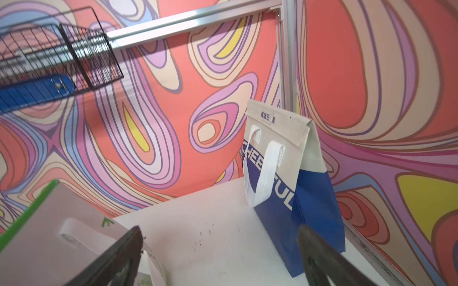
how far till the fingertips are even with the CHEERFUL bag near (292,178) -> That'd be 0.109 m.
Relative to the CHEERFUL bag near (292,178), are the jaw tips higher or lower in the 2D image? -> The jaw tips are lower in the 2D image.
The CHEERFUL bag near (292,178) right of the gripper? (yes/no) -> yes
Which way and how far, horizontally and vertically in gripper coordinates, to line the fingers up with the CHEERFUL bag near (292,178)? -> You'd move 0.094 m right and 0.047 m down.
